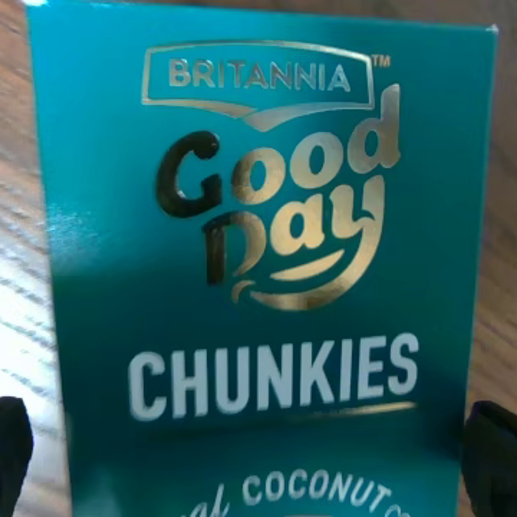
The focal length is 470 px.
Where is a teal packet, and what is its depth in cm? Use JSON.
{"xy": [264, 137], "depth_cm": 7.6}
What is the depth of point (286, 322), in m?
0.081
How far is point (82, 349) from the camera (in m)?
0.077
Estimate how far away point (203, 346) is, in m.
0.080
